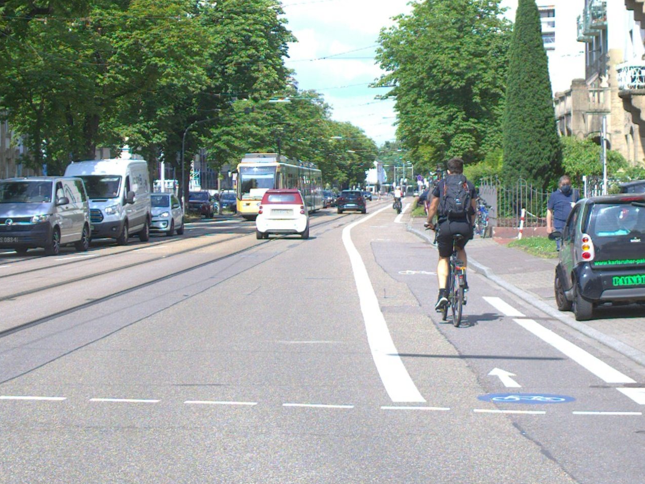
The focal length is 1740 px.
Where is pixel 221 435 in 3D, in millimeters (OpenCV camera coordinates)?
(-632, 1200, 10853)

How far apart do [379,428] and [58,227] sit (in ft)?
102

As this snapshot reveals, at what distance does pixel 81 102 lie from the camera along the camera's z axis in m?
62.4

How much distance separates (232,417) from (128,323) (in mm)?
7917

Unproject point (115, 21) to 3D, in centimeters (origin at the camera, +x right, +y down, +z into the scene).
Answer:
(-847, -896, 7093)

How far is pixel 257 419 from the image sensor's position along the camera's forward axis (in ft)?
37.9

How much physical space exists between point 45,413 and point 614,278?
36.5 ft

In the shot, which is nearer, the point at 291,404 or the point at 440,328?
the point at 291,404

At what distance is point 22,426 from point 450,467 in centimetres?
306

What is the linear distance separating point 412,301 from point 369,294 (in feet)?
4.25

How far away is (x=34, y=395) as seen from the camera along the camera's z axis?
506 inches

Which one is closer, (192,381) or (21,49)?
(192,381)

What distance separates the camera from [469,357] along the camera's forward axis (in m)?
16.2

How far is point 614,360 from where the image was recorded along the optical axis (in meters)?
16.2

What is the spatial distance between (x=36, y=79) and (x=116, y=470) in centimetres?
5387

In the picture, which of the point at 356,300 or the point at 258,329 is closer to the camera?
the point at 258,329

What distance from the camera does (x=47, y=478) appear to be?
920 centimetres

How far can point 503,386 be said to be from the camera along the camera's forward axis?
13908 mm

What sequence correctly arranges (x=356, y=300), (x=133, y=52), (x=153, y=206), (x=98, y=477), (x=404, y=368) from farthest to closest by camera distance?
(x=133, y=52) → (x=153, y=206) → (x=356, y=300) → (x=404, y=368) → (x=98, y=477)

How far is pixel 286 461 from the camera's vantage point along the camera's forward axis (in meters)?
9.86

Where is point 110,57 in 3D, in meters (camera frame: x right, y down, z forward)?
(-8.64, -7.46, 70.81)

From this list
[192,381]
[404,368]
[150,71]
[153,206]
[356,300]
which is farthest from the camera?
[150,71]

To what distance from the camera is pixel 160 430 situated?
1099cm
